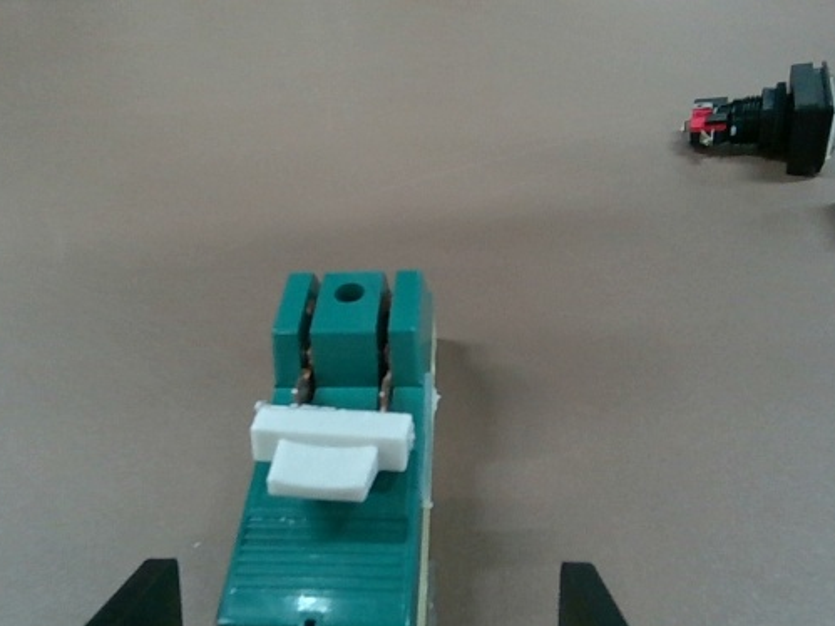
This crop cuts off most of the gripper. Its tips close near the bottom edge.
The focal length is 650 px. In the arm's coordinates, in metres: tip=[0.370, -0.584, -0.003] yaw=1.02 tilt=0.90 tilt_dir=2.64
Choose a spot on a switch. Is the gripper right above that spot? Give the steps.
Switch: pixel (332, 566)
Spot straight below the gripper: (369, 599)
Gap right in the image ~ -0.005 m
Gap up in the image ~ -0.003 m
Image right, in the arm's axes = (cos(yaw), sin(yaw)) = (cos(1.02), sin(1.02)) = (0.523, 0.852)
Image up, in the arm's axes = (-sin(yaw), cos(yaw)) = (-0.852, 0.523)
Move = gap right * image right + gap up * image up = -0.005 * (0.523, 0.852) + (-0.003) * (-0.852, 0.523) = (0.000, -0.006) m
Goal = tip + move = (0.370, -0.584) + (0.000, -0.006) = (0.370, -0.590) m
Length of the move = sqrt(0.000**2 + (-0.006)**2) = 0.006 m
Lined up (within 0.02 m)? 0.006 < 0.02, so yes
